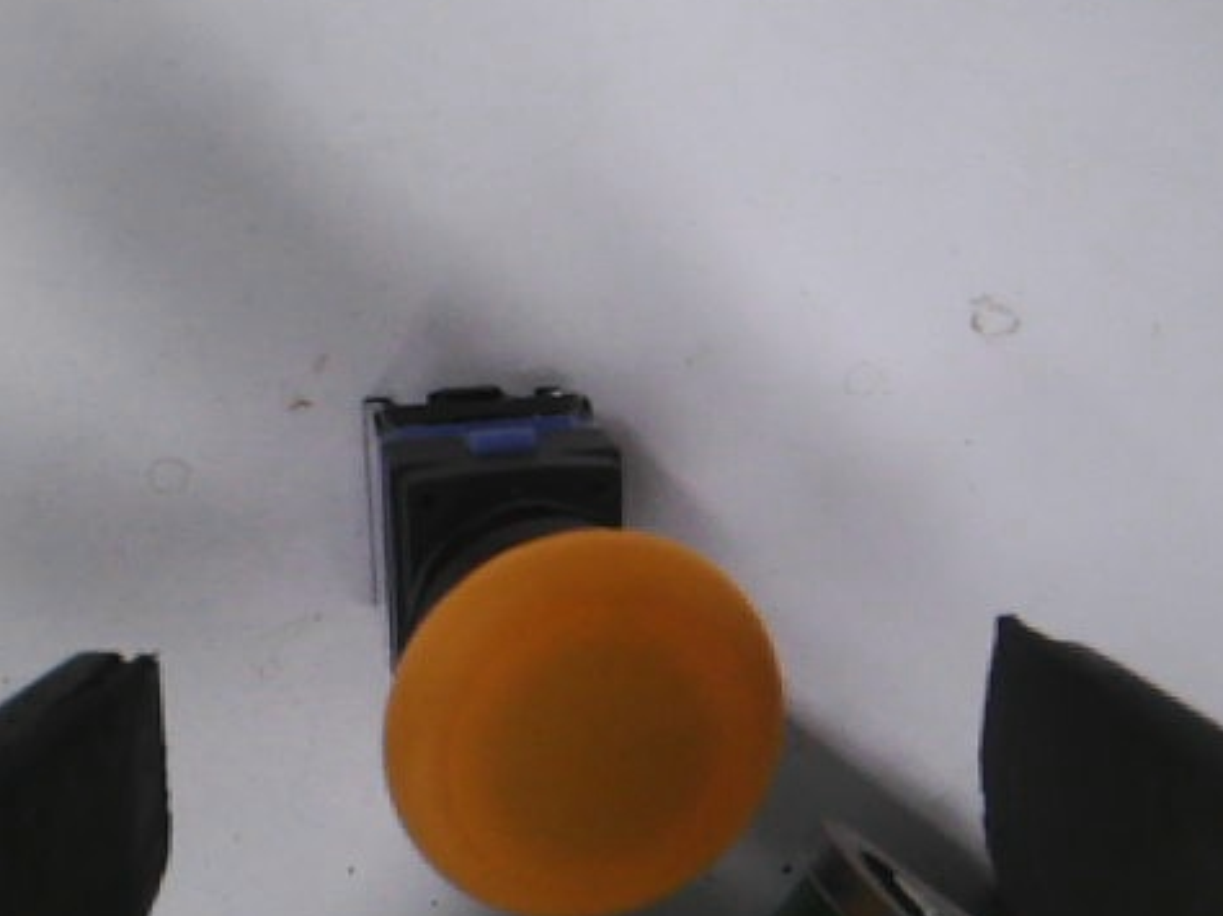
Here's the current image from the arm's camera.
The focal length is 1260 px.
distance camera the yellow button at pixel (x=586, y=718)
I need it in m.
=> 0.116 m, roughly.
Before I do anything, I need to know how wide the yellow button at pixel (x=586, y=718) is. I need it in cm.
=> Around 3.7 cm, I'd say.
